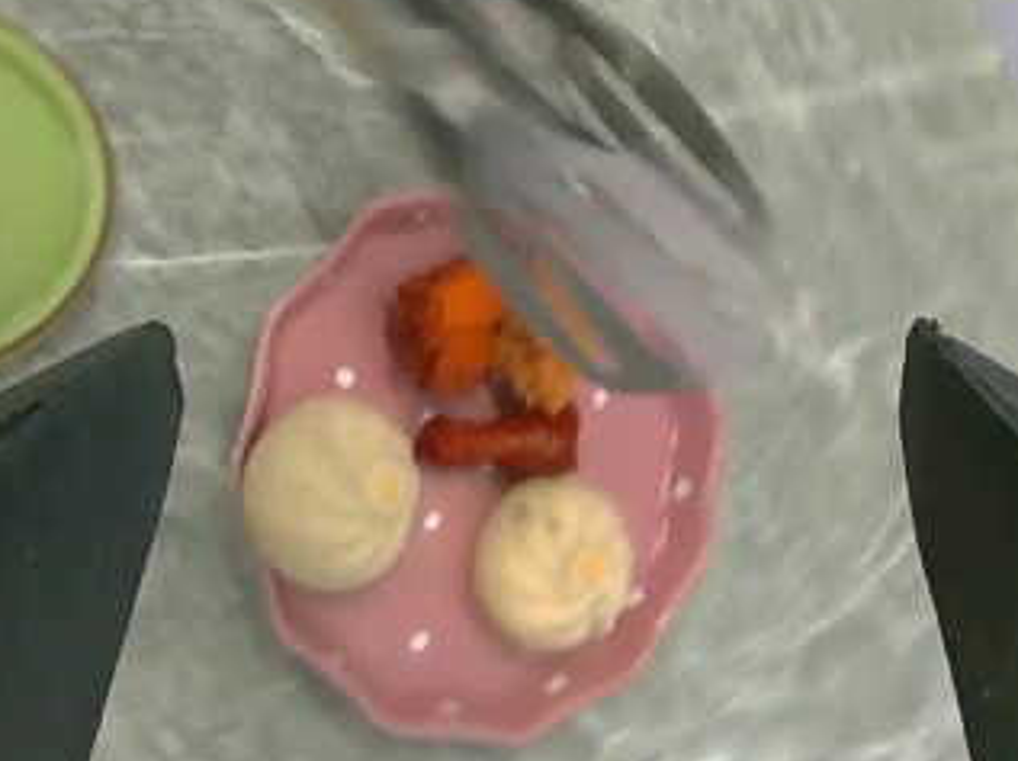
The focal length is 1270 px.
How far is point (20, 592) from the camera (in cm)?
10.9
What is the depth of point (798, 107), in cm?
57.8
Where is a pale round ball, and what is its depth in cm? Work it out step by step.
Pixel: (329, 489)
Edge pixels: (287, 579), (372, 410)
Size in pixels = sqrt((372 - 287)**2 + (579 - 410)**2) = 189 px
True size ~ 5.6 cm
Distance from the camera = focal length * true size / size in pixels = 1270 * 5.6 / 189 = 37.6 cm
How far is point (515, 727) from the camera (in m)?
0.430
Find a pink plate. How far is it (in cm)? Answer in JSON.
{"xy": [406, 643], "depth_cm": 42.6}
